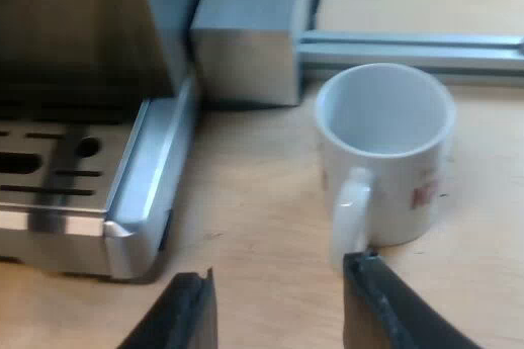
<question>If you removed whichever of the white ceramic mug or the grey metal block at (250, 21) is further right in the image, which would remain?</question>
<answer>the grey metal block</answer>
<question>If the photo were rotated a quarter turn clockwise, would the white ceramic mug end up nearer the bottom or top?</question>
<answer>bottom</answer>
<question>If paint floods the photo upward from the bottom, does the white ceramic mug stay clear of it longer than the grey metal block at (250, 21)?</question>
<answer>no</answer>
